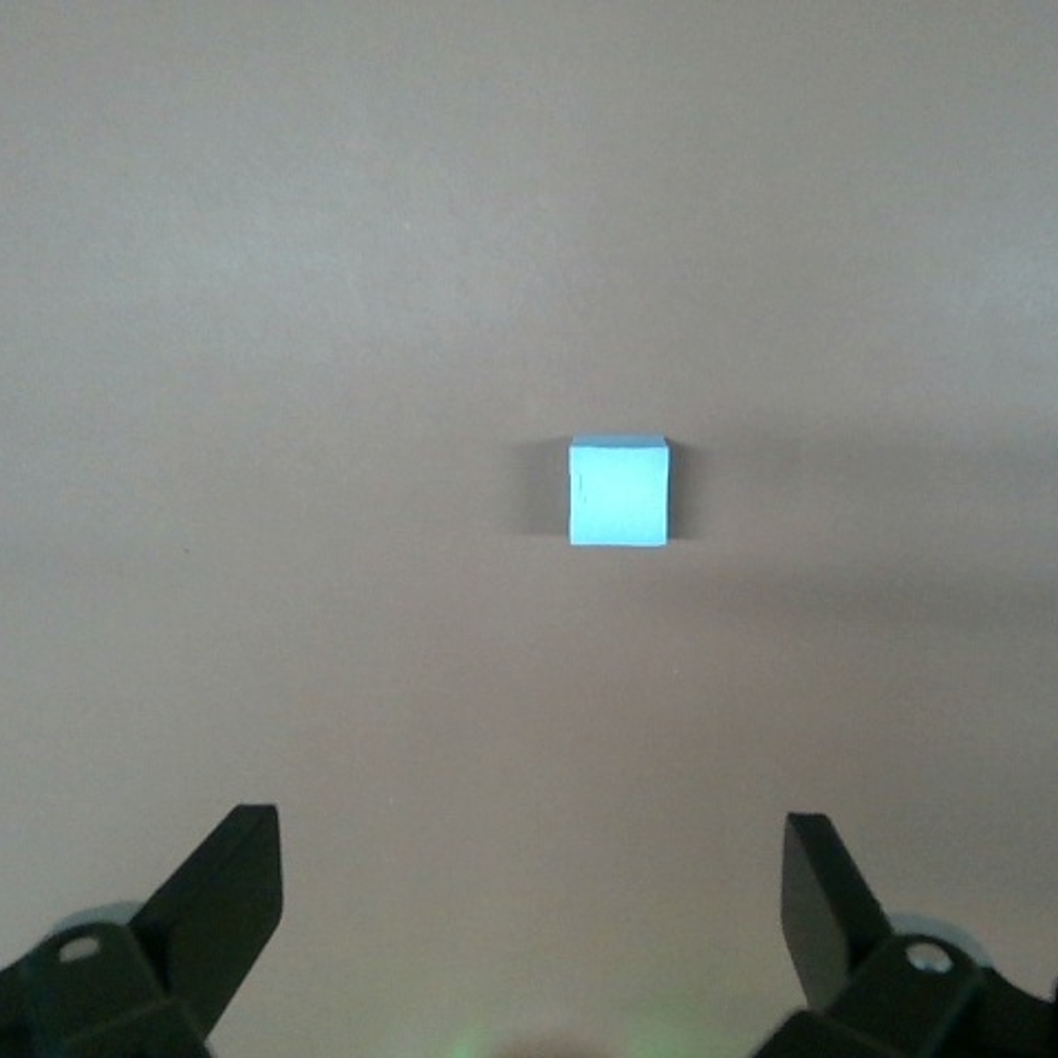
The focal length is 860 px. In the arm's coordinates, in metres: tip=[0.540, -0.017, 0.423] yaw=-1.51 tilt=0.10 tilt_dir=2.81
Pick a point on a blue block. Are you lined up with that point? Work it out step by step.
Blue block: pixel (616, 472)
Spot straight below the gripper: (592, 531)
Offset right in the picture ≈ 0.015 m
Offset up in the picture ≈ 0.037 m
Picture right, in the arm's axes = (cos(yaw), sin(yaw)) = (cos(-1.51), sin(-1.51)) = (0.061, -0.998)
Picture up, in the arm's axes = (-sin(yaw), cos(yaw)) = (0.998, 0.061)
Move = offset right × picture right + offset up × picture up = 0.015 × (0.061, -0.998) + 0.037 × (0.998, 0.061) = (0.038, -0.013) m
New position = tip + move = (0.540, -0.017) + (0.038, -0.013) = (0.578, -0.030) m
Length of the move = √(0.038² + (-0.013)²) = 0.040 m
Lined up (within 0.02 m)? 0.040 ≥ 0.02, so no
